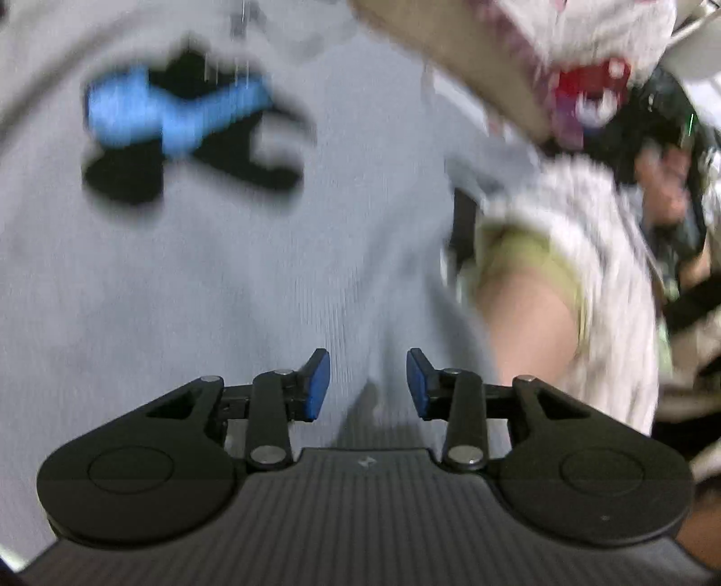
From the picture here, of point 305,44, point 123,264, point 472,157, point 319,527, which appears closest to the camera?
point 319,527

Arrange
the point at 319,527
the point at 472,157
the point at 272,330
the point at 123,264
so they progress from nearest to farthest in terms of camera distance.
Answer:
the point at 319,527, the point at 123,264, the point at 272,330, the point at 472,157

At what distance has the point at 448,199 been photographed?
0.375 metres

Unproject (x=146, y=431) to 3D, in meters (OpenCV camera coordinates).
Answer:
(-0.050, 0.034, 0.060)

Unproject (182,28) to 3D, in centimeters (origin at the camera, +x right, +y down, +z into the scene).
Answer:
(-18.9, -26.3, 23.7)

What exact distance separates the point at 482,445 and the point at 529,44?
2.332ft

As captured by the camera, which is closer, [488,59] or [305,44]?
[305,44]

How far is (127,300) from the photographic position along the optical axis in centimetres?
15.8

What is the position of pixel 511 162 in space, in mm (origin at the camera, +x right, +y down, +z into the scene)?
(269, -217, 553)

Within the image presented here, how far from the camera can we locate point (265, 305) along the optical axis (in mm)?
209

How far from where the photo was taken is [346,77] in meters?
0.356

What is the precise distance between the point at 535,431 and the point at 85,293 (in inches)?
8.42

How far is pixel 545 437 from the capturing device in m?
0.061

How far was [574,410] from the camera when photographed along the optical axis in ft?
0.233

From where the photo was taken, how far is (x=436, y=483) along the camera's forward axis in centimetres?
5.4

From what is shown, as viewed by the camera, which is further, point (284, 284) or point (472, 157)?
point (472, 157)

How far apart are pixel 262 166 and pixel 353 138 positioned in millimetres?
115

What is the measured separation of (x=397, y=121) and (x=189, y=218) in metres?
0.286

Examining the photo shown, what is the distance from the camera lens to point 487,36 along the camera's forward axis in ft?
1.588

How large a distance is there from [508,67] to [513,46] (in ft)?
0.231

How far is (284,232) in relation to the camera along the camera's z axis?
0.237 meters

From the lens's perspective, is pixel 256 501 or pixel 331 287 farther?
pixel 331 287

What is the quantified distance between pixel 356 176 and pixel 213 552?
300mm
